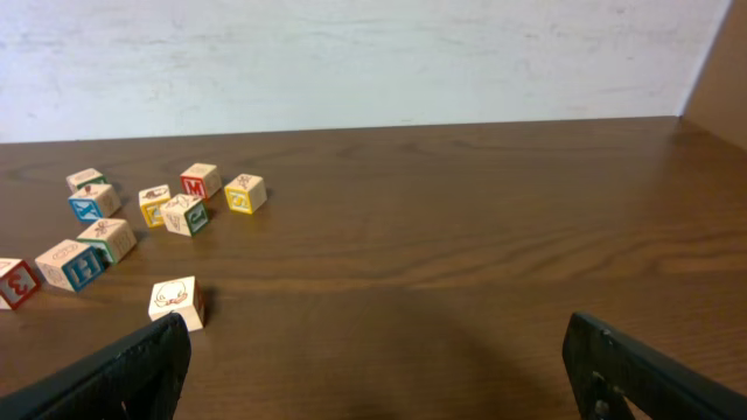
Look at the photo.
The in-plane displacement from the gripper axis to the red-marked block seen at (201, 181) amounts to 19 cm left and 8 cm down.
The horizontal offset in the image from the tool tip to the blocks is 18 cm left.
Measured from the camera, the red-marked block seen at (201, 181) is 42 cm away.
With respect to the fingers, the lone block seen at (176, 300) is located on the left.
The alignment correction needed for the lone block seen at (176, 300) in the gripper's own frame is 14 cm left and 10 cm down.
